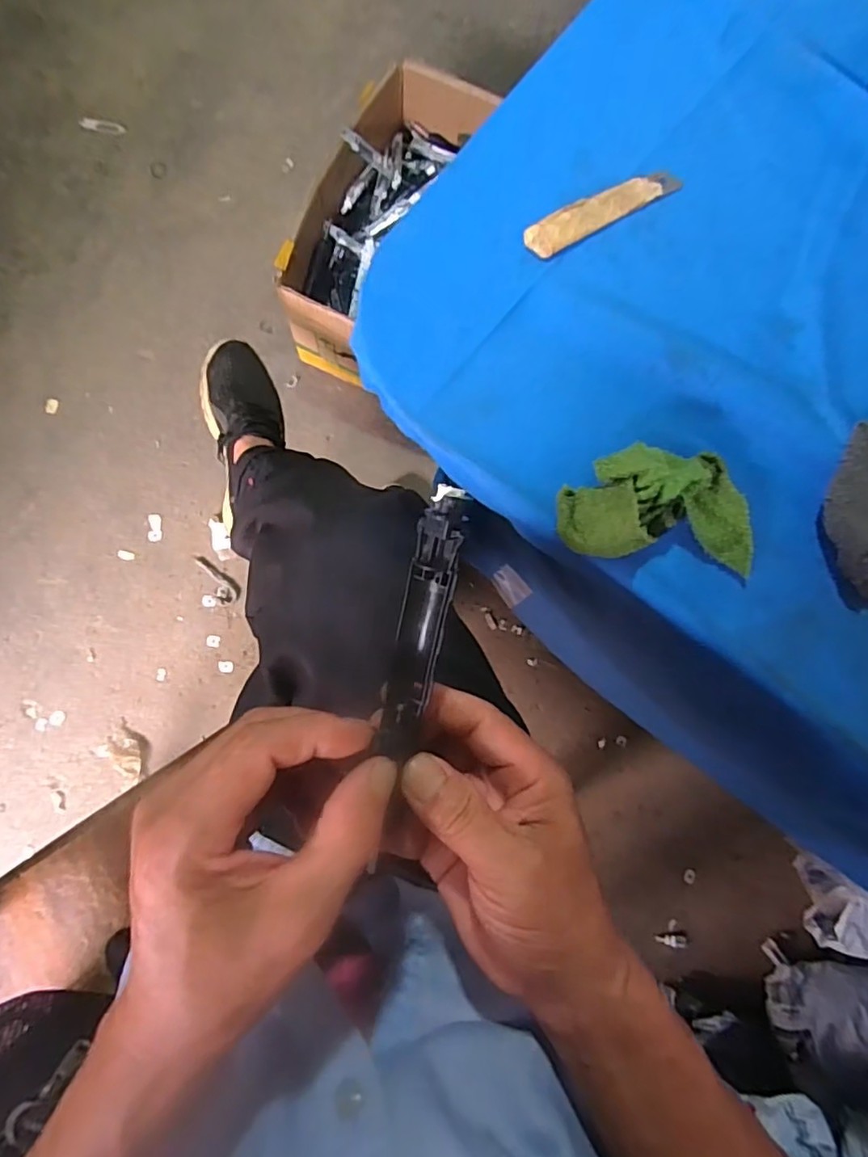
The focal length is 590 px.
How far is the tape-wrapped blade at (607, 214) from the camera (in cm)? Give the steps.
Edge pixels: (526, 249), (665, 174)
True size ≈ 10.3 cm
Apparent size = √((665 − 526)² + (249 − 174)²) = 158 px
Depth = focal length × true size / apparent size = 590 × 10.3 / 158 = 38.5 cm
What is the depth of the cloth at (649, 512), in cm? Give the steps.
Edge pixels: (557, 497), (751, 523)
True size ≈ 11.1 cm
Apparent size = √((751 − 557)² + (523 − 497)²) = 196 px
Depth = focal length × true size / apparent size = 590 × 11.1 / 196 = 33.4 cm
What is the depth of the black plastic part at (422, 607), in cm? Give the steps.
Edge pixels: (451, 485), (395, 762)
True size ≈ 12.1 cm
Apparent size = √((451 − 395)² + (762 − 485)²) = 283 px
Depth = focal length × true size / apparent size = 590 × 12.1 / 283 = 25.2 cm
